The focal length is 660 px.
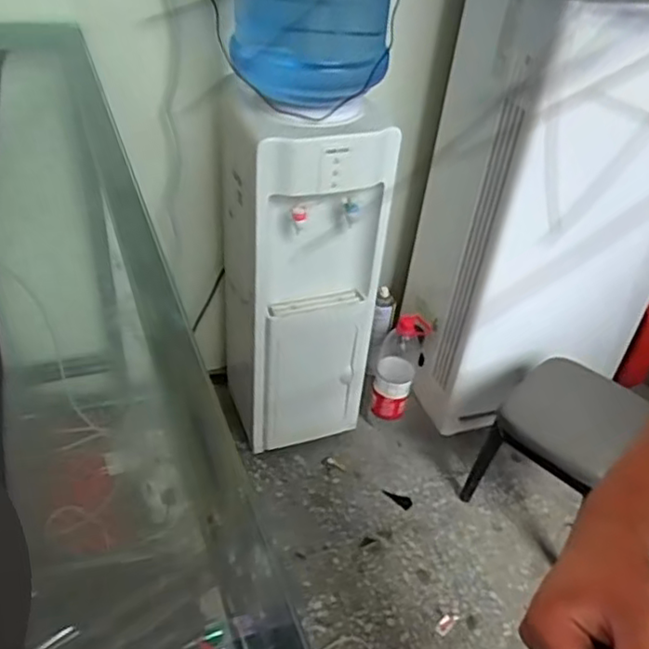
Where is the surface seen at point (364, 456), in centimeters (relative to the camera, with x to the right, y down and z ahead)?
(9.1, 29.5, 147.3)

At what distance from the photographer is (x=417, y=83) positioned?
115.0 centimetres

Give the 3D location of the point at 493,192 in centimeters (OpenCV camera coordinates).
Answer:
(29.9, -23.5, 116.2)

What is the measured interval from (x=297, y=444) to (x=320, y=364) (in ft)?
0.76

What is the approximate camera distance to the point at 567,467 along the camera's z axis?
1.24 metres

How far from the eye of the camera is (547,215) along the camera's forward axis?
1208 millimetres

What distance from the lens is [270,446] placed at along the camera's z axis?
1453 mm

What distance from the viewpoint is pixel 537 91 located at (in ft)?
3.42

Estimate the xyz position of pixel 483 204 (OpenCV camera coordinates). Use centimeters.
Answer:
(28.7, -21.8, 118.8)

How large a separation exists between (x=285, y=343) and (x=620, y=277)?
723 mm

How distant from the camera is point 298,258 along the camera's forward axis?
1.18 metres

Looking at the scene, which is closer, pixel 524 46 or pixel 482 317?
pixel 524 46

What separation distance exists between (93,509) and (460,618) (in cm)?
73.1

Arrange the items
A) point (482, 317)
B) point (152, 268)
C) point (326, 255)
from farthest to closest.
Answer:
1. point (482, 317)
2. point (326, 255)
3. point (152, 268)

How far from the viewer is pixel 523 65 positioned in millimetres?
1039

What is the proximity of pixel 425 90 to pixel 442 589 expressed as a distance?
3.084 feet

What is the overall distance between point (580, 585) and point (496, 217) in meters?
0.92

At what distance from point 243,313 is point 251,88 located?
529 mm

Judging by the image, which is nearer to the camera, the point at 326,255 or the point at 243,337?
the point at 326,255

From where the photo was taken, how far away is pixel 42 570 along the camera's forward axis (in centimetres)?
101.3

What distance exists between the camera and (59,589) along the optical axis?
3.110 feet

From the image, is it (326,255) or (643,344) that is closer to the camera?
(326,255)

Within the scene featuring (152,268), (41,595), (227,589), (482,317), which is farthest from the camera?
(482,317)
